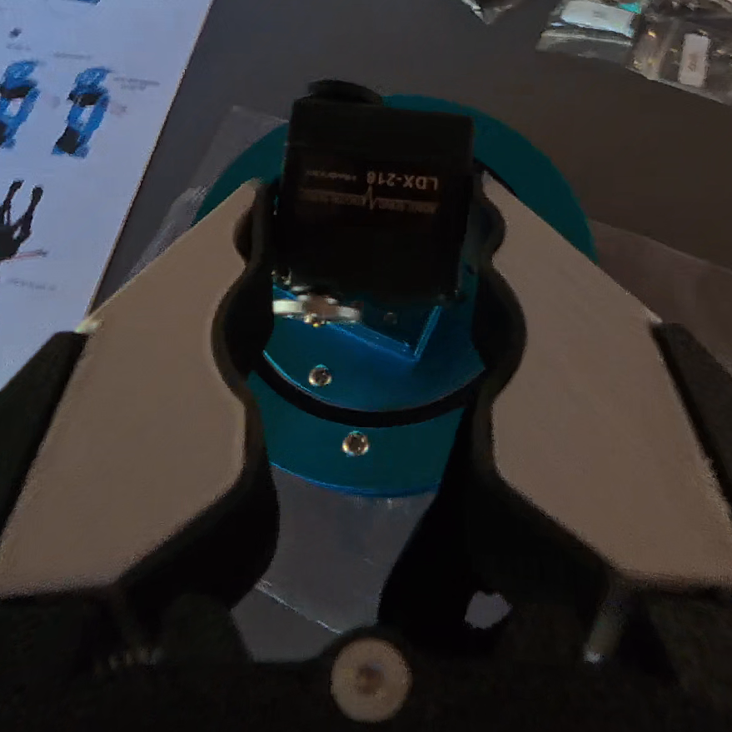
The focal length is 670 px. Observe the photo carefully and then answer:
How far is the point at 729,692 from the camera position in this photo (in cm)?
5.9

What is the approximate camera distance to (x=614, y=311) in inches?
3.73

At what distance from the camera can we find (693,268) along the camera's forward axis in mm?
252

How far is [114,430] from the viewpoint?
0.08 metres

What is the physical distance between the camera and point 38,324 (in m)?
0.28

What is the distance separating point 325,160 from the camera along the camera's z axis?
13.6 centimetres

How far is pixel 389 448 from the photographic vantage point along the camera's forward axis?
0.579 ft

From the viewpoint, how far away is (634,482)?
0.242ft

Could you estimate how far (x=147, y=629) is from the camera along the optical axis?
0.07 meters
